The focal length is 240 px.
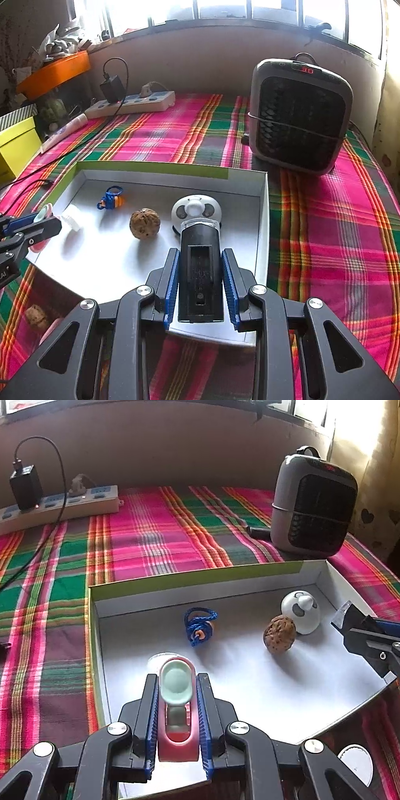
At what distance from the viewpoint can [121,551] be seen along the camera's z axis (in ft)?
0.88

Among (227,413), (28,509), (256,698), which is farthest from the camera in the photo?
(227,413)

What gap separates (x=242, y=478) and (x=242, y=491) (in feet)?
0.29

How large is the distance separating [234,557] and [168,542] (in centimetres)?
8.2

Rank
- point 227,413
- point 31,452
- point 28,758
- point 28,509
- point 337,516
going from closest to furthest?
point 28,758 < point 337,516 < point 28,509 < point 31,452 < point 227,413

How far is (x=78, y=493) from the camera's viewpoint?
1.119ft

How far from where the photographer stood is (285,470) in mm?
247

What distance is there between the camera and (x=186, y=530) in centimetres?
32.3

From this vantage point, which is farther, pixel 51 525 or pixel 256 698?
pixel 51 525

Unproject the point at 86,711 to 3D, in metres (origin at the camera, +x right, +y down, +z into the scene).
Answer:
(-0.073, 0.072, 0.134)

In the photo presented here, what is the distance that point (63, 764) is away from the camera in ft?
0.18

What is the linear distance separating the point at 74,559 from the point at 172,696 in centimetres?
21.9

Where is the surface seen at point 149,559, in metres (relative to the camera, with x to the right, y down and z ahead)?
(-0.055, -0.045, 0.261)

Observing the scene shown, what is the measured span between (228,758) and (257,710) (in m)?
0.09

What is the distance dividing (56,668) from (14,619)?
3.12 inches

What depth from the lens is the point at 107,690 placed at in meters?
0.15

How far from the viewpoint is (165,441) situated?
44.2 centimetres

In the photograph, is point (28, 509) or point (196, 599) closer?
point (196, 599)

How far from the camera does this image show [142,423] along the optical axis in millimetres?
403

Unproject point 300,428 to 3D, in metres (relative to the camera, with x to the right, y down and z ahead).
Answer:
(0.288, -0.480, 0.512)

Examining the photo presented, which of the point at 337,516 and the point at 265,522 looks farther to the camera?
the point at 265,522

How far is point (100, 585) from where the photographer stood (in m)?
0.17

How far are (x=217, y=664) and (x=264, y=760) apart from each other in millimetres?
114
